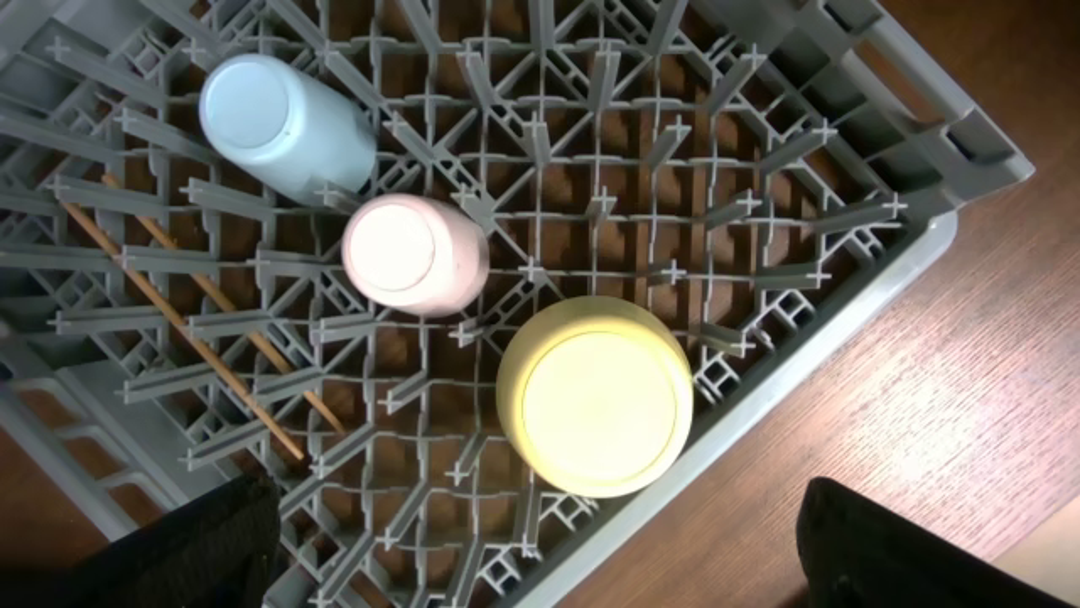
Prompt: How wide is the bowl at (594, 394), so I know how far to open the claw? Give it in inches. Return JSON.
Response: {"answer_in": 4.2}

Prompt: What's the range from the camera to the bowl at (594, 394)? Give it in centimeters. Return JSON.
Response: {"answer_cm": 29.2}

